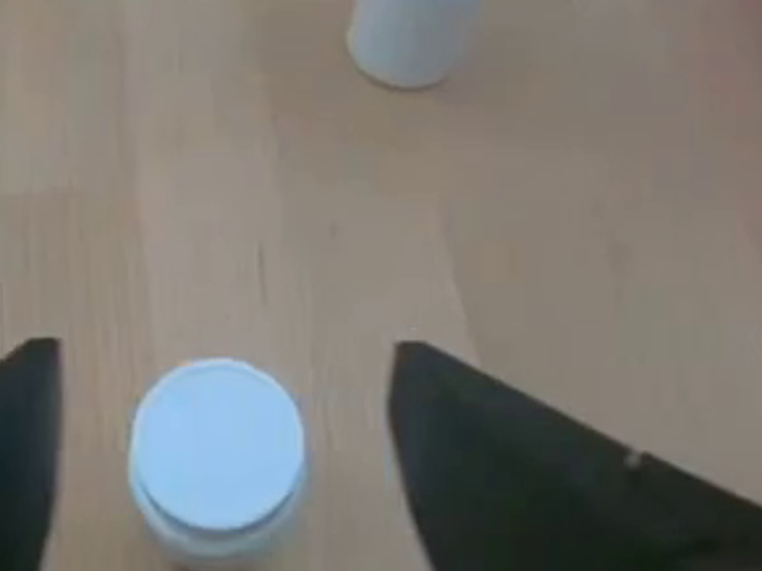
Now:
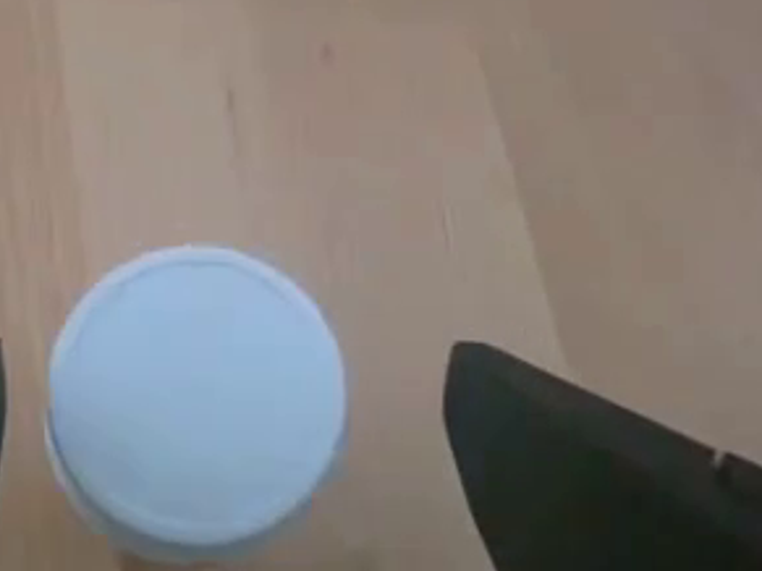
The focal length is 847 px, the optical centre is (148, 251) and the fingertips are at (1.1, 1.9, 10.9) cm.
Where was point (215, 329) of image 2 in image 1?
[227, 409]
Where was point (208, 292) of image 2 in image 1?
[223, 388]
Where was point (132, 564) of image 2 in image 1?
out of view
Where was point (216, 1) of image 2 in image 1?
[252, 187]
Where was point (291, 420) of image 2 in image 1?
[271, 459]
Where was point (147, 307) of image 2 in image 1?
[184, 394]
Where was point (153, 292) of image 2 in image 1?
[192, 388]
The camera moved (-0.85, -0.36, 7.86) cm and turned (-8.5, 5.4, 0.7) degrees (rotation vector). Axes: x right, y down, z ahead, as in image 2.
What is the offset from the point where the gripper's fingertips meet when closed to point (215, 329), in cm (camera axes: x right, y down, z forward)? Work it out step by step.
Match in image 1: (227, 409)
Lens distortion: small
Without the rotation = (227, 409) rotated by (8.5, -5.4, -0.7) degrees = (147, 281)
Parallax in x = 147 − 215 = -68 px
Pixels from centre = 147 − 148 = -1 px
Depth = (focal length × move right − pixels from centre × move ahead) / parallax = (847 × (-0.85) − (-1) × 7.86) / (-68) = (-719.95 − (-7.86)) / (-68) = -712.09 / (-68) = 10.5 cm
Right of the camera = (x − centre x) × depth / focal length = (215 − 148) × 10.5 / 847 = 0.8 cm
Down from the camera = (y − centre y) × depth / focal length = (329 − 251) × 10.5 / 847 = 1.0 cm
From the fingertips = (right, down, depth) − fingertips = (0.8, 1.0, 10.5) − (1.1, 1.9, 10.9) = (-0.3, -0.9, -0.4) cm
If I closed now, would that point be between the fingertips? yes
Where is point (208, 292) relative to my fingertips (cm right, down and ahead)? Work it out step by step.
Match in image 1: (223, 388)
Lens distortion: small
Without the rotation = (223, 388) rotated by (8.5, -5.4, -0.7) degrees = (143, 260)
Parallax in x = 143 − 208 = -65 px
Pixels from centre = 143 − 148 = -5 px
Depth = (focal length × move right − pixels from centre × move ahead) / parallax = (847 × (-0.85) − (-5) × 7.86) / (-65) = (-719.95 − (-39.3)) / (-65) = -680.65 / (-65) = 10.5 cm
Right of the camera = (x − centre x) × depth / focal length = (208 − 148) × 10.5 / 847 = 0.7 cm
Down from the camera = (y − centre y) × depth / focal length = (292 − 251) × 10.5 / 847 = 0.5 cm
From the fingertips = (right, down, depth) − fingertips = (0.7, 0.5, 10.5) − (1.1, 1.9, 10.9) = (-0.4, -1.4, -0.4) cm
If I closed now, would that point be between the fingertips? maybe
